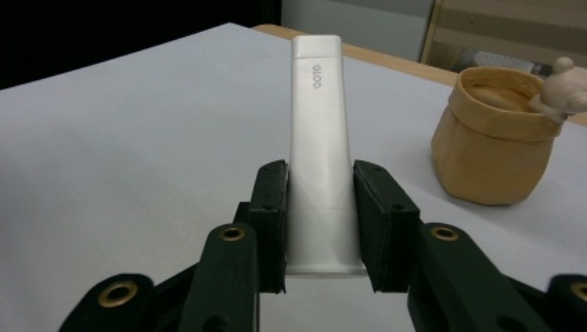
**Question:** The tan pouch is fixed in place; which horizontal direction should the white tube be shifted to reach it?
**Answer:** right

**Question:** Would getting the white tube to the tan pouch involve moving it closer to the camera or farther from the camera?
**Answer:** farther

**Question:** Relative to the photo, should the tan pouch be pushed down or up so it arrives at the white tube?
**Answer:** down

